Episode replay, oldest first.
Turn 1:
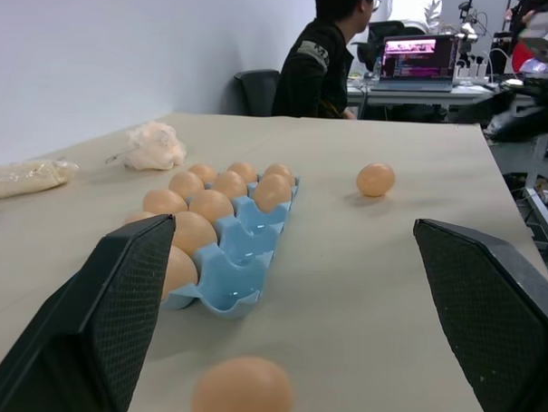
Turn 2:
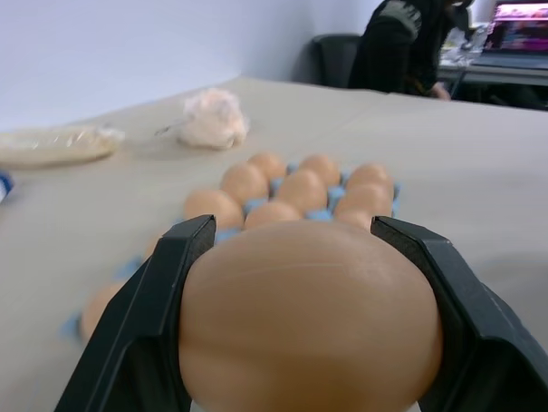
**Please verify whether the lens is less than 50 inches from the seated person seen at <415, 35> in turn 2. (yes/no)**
Yes

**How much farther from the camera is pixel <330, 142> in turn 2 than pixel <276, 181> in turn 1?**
5.0 inches

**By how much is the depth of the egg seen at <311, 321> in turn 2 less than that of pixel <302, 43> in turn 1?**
40.3 inches

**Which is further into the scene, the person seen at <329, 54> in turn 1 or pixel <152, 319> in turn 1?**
The person seen at <329, 54> in turn 1

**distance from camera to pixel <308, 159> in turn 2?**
12.7 inches

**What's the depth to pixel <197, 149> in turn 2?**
18.8 inches

